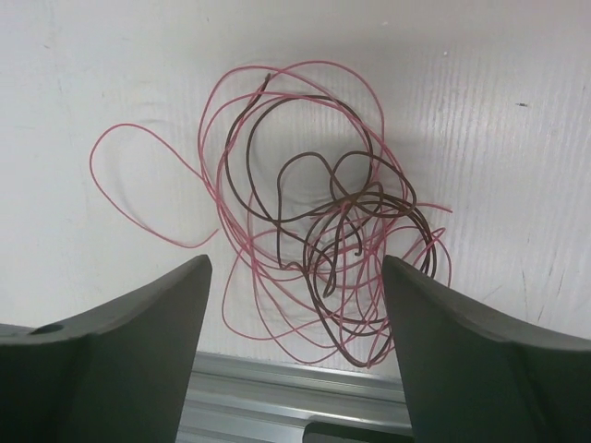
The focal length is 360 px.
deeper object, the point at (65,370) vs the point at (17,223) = the point at (17,223)
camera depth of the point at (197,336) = 13.2 centimetres
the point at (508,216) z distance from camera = 20.5 centimetres
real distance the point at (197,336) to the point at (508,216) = 18.0 centimetres
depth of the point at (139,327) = 8.5 centimetres
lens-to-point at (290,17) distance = 20.0 centimetres
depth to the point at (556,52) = 17.8 centimetres
